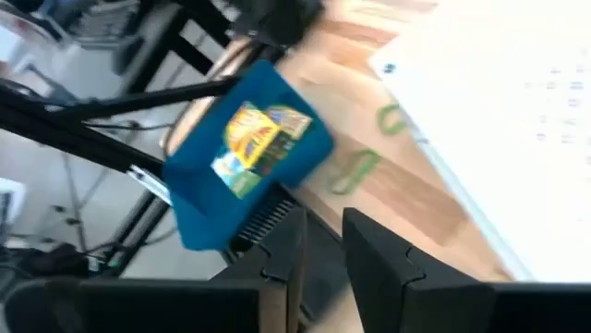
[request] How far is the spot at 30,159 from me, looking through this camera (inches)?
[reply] 146.5 inches
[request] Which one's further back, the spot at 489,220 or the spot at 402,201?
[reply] the spot at 402,201
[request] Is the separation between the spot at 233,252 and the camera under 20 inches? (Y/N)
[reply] Y
